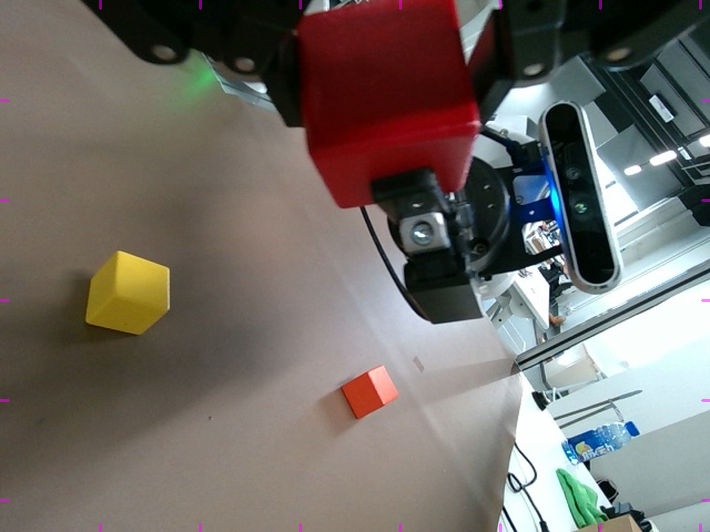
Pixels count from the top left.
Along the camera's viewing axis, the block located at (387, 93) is 13.3 cm out.
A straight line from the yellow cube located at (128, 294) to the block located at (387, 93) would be 28.9 cm long.
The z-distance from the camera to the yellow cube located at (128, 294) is 33.8 cm.
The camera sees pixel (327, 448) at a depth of 49.1 cm.
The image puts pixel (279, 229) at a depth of 67.6 cm.
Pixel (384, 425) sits 60.4 cm from the camera.
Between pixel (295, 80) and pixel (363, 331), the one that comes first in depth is pixel (295, 80).
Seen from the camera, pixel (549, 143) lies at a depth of 29.7 cm.
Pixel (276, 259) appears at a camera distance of 62.4 cm.
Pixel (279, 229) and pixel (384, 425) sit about 33.1 cm from each other.
